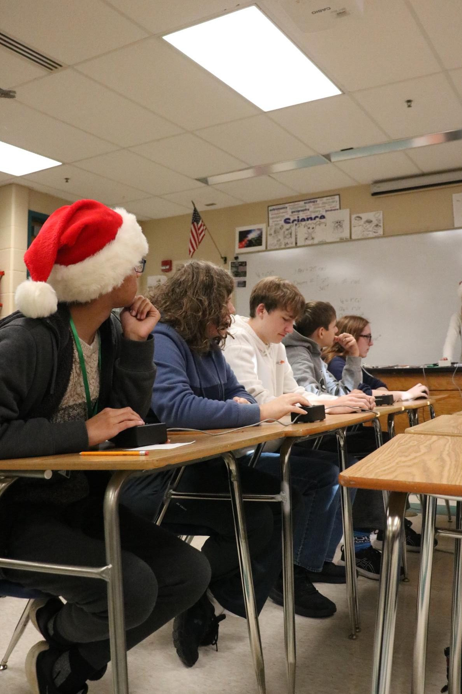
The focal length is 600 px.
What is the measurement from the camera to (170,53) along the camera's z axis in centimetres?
316

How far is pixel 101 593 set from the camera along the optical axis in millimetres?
1056

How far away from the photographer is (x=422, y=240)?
209 inches

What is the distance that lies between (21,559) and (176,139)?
12.4 feet

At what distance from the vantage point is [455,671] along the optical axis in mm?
1165

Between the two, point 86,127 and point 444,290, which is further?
point 444,290

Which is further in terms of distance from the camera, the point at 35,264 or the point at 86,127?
the point at 86,127

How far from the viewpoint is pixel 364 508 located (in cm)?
237

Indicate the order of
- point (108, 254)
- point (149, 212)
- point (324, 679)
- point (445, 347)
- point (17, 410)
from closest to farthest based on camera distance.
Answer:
1. point (17, 410)
2. point (108, 254)
3. point (324, 679)
4. point (445, 347)
5. point (149, 212)

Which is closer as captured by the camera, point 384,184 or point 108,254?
point 108,254

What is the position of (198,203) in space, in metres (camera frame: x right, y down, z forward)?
(-0.34, -1.47, 6.07)

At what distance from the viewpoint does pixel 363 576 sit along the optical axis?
2310 mm

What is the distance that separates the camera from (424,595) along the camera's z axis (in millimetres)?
942

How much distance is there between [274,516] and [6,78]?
10.0 ft

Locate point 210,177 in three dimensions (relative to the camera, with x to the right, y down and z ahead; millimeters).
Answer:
(-186, -1507, 5275)

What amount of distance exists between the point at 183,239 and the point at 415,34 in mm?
3731

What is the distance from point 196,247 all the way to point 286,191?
1027 millimetres

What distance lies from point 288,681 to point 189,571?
38 centimetres

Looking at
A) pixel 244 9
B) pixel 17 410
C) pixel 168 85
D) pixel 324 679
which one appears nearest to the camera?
pixel 17 410

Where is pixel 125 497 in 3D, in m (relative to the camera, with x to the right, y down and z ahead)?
(-0.28, 0.40, 1.60)

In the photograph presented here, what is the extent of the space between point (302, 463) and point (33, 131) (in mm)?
3337

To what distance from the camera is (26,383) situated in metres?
1.08

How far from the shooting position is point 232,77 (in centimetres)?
345
